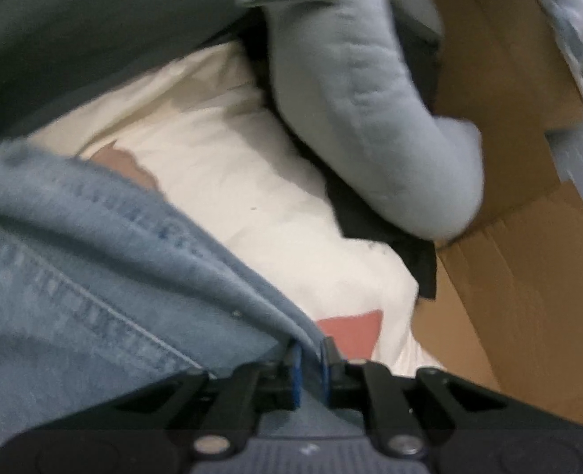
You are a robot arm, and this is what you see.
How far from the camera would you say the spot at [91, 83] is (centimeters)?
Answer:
14.4 cm
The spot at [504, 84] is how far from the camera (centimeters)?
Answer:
25.3 cm
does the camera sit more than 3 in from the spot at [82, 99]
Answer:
yes
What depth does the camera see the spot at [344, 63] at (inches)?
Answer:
6.0 in
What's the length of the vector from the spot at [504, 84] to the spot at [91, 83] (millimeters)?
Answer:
337 mm
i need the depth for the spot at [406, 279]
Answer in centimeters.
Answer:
22.5 cm
